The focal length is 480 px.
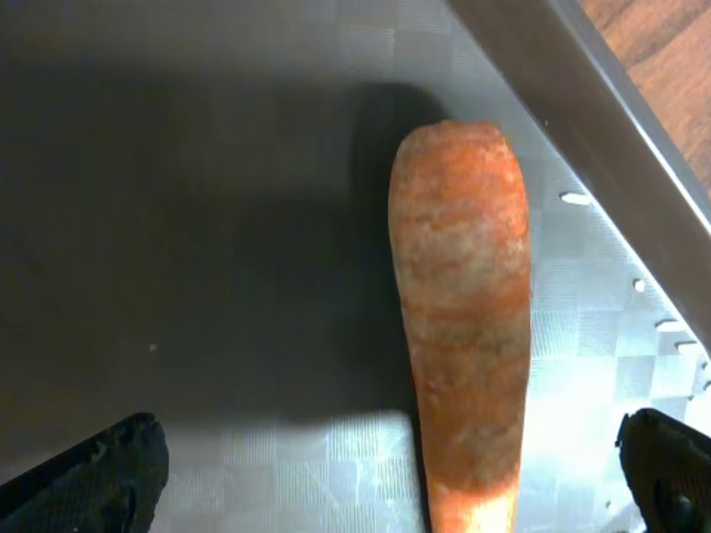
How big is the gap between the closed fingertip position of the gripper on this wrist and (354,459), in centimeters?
2.7

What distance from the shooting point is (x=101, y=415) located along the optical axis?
0.361 ft

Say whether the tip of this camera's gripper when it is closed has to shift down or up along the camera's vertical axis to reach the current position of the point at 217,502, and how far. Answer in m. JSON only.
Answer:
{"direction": "down", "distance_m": 0.023}

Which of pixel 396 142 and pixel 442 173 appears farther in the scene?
pixel 396 142

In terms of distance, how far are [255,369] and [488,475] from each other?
0.182 feet

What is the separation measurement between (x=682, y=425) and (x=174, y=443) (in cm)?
10.5

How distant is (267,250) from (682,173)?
9.1cm

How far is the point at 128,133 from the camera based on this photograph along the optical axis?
0.328 feet

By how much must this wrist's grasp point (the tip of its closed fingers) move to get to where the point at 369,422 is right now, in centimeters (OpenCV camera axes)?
(-0.2, 0.4, 2.2)

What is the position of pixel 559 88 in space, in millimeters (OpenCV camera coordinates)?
(44, -39, 101)

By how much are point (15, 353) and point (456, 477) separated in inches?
3.79

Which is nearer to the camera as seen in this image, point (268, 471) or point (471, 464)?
point (471, 464)

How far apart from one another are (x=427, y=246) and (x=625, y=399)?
0.08m

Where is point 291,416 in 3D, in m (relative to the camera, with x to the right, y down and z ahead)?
(-0.015, 0.035, 0.114)

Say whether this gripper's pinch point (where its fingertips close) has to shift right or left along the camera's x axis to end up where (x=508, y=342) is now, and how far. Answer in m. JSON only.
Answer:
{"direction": "right", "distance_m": 0.023}

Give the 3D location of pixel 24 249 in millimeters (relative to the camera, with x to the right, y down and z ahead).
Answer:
(-67, -3, 102)

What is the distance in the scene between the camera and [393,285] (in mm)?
111

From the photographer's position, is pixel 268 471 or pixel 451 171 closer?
pixel 451 171

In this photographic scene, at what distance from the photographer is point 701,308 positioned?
115 millimetres

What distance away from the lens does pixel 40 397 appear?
0.354 feet

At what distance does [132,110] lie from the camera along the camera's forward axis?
9.9cm

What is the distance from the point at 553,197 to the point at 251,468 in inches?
3.79

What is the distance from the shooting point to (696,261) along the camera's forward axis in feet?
0.35

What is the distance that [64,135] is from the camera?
99mm

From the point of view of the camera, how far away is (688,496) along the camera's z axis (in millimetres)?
73
